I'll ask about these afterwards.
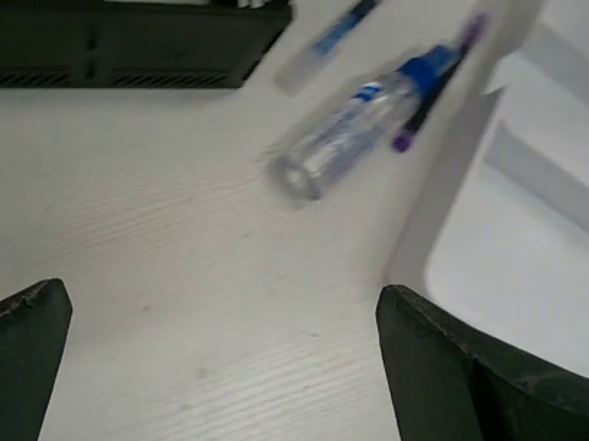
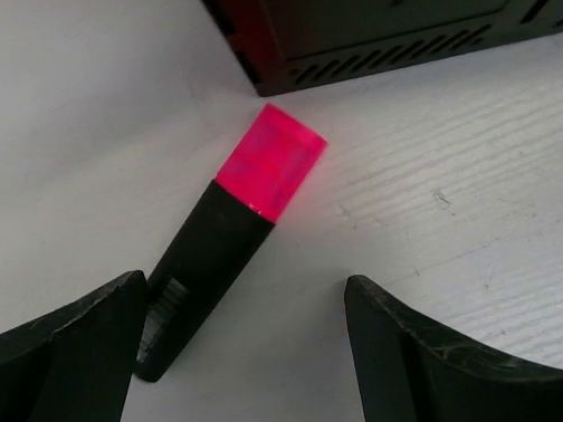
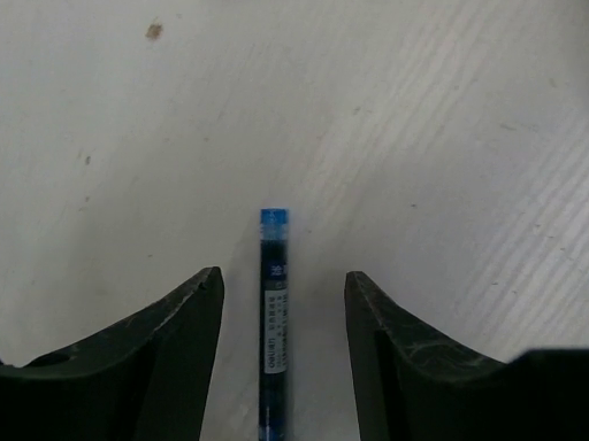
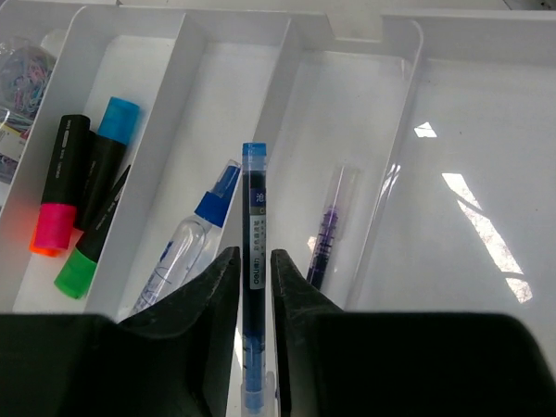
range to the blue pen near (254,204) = 5.6 inches
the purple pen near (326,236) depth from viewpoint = 8.5 inches
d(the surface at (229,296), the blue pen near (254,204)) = 1.8 inches
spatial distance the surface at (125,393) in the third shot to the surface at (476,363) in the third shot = 2.2 inches
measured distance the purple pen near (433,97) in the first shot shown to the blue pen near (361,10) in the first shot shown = 2.7 inches
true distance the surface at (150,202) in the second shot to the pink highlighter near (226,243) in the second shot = 1.6 inches
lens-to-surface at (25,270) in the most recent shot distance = 11.5 inches
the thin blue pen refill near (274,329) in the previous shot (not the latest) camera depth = 6.2 inches
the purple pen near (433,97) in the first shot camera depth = 13.9 inches
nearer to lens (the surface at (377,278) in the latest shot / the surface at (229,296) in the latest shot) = the surface at (229,296) in the latest shot
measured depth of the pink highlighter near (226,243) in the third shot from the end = 5.7 inches
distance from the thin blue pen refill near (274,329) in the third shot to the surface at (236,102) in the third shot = 3.2 inches
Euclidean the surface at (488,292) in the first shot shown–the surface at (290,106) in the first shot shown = 6.4 inches
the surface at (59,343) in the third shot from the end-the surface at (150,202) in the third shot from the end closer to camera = the surface at (59,343) in the third shot from the end
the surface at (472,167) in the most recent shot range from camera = 8.1 inches
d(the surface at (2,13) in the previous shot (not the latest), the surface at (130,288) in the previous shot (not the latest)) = 4.7 inches
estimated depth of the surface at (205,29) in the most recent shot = 10.5 inches
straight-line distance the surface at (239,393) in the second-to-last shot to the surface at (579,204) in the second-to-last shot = 5.3 inches
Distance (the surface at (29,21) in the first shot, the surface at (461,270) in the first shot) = 10.5 inches
